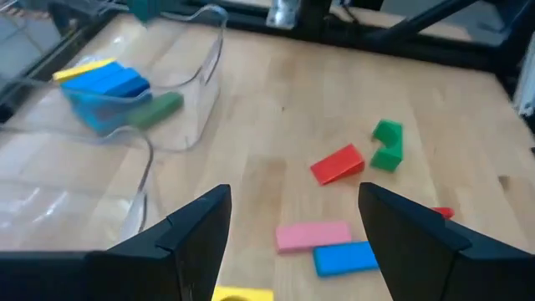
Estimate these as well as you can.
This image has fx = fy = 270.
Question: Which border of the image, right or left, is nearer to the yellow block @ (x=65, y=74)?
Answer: left

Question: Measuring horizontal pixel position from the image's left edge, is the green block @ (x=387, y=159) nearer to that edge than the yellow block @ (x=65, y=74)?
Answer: no

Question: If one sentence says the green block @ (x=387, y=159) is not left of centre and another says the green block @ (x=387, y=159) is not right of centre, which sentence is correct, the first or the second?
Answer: the first

